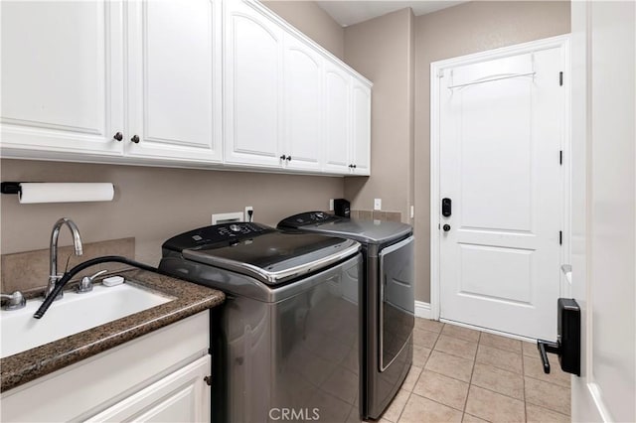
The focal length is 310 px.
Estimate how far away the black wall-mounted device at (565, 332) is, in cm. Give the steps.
Endpoints: (565, 297), (564, 372)
True span ~ 14.9 cm
Apparent span = sqrt((565 - 564)**2 + (372 - 297)**2) = 75 px
Distance = focal length * true span / apparent span = 310 * 14.9 / 75 = 61.6 cm
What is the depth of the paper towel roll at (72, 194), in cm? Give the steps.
Endpoints: (18, 193), (114, 193)
True span ~ 34.7 cm
Apparent span = 114 - 18 = 96 px
Distance = focal length * true span / apparent span = 310 * 34.7 / 96 = 112.1 cm
